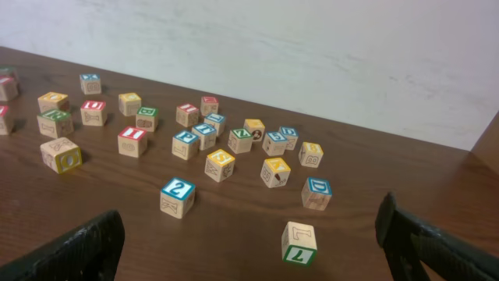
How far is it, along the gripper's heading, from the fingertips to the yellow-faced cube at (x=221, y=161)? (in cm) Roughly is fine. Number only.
23
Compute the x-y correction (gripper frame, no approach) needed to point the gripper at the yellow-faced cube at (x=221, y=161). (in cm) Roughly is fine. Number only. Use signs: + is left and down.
4, 10
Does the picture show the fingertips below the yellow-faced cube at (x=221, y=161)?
yes
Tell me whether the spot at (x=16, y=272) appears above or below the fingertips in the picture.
below
